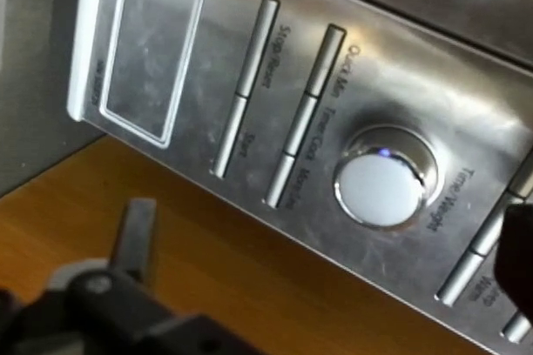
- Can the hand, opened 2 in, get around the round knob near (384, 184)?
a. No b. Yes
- b.
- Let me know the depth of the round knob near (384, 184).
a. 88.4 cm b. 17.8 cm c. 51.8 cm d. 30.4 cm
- b.
